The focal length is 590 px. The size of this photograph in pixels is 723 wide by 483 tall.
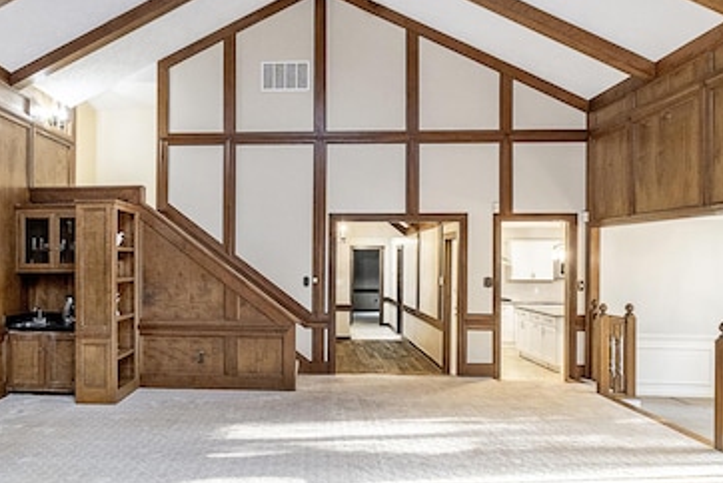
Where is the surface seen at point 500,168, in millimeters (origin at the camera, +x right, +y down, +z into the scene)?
(1741, -935, 7733)

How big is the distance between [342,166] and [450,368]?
116 inches

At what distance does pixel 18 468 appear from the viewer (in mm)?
3901

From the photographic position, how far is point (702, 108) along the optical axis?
5.63 m

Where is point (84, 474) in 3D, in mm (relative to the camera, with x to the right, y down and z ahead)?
(-1856, 1554, 3835)

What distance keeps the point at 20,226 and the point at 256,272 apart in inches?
110

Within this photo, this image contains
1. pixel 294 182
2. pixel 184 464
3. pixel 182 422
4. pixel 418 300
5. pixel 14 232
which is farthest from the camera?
pixel 418 300

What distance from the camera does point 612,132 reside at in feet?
23.7

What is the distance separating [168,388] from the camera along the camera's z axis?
256 inches

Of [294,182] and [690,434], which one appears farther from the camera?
[294,182]

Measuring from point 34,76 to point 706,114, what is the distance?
6.64 meters

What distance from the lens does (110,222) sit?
5732 mm

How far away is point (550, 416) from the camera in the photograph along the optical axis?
581 cm

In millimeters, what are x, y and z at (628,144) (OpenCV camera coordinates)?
(2934, -1083, 6854)

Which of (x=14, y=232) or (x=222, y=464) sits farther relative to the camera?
(x=14, y=232)

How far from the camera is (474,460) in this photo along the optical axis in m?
4.45

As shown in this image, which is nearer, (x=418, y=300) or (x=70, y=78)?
(x=70, y=78)

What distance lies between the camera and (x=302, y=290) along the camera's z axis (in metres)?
7.57

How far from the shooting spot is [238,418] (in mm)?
5362

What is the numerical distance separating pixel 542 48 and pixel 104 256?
209 inches

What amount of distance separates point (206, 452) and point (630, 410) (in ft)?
13.7

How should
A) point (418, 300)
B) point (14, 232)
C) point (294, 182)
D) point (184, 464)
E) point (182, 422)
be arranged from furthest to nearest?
point (418, 300), point (294, 182), point (14, 232), point (182, 422), point (184, 464)

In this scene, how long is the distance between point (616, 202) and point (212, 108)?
16.7ft
